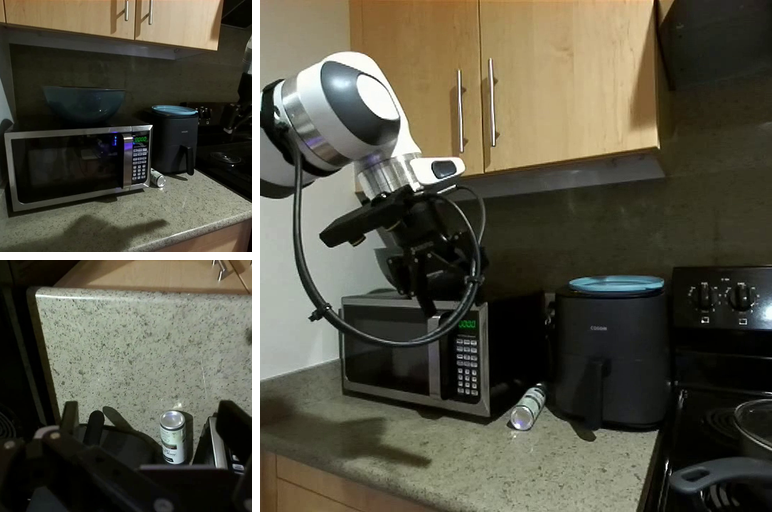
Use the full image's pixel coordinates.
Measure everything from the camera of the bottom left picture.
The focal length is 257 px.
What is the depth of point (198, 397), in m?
0.522
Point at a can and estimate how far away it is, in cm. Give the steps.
Pixel: (173, 440)
Edge pixels: (161, 438), (185, 436)
Apparent span = √((185 − 161)² + (438 − 436)²) = 24 px
Actual span ≈ 5.1 cm
Depth = focal length × actual span ÷ apparent span = 257 × 5.1 ÷ 24 = 54.6 cm
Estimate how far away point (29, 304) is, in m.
0.467
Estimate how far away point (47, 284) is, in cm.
54.7
